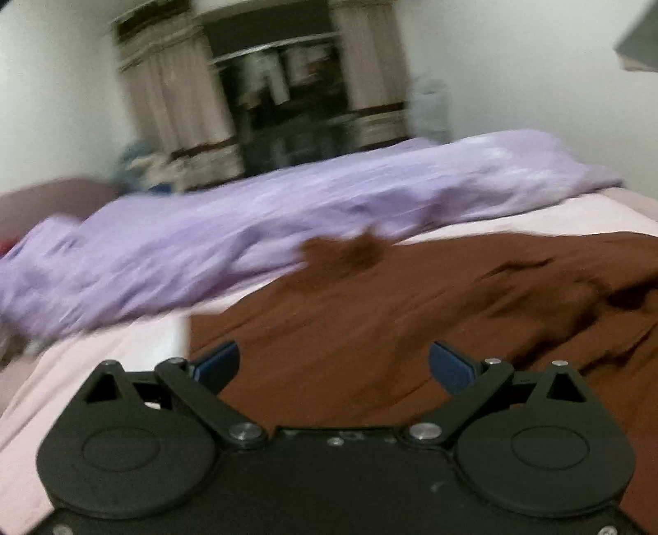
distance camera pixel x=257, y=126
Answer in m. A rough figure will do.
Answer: Depth: 2.9 m.
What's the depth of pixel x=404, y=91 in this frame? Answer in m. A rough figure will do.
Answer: 2.3 m.
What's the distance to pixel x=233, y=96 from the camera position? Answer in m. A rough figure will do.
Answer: 2.6 m from the camera.
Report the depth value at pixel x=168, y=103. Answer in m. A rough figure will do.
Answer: The camera is 1.9 m from pixel x=168, y=103.
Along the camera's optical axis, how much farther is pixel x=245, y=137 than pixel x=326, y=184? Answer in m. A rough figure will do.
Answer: Looks like 2.2 m.
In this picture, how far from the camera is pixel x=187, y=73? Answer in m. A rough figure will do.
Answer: I'd estimate 1.9 m.
